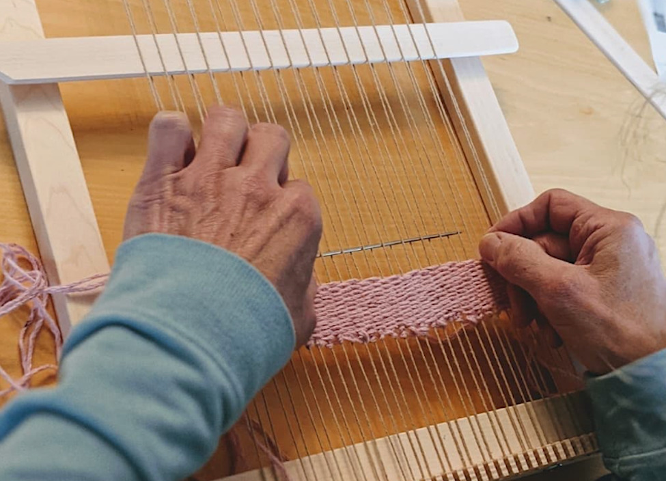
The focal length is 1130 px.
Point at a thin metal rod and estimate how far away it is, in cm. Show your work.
Location: (386, 244)
Endpoints: (317, 256), (460, 231)
Size in the image = √((460 - 317)² + (256 - 231)²) = 145 px
Physical size ≈ 8.5 cm
Distance = focal length × physical size / size in the image = 1130 × 8.5 / 145 = 66.2 cm
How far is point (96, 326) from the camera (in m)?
0.465
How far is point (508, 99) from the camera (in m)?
0.765
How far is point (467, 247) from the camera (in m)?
0.679
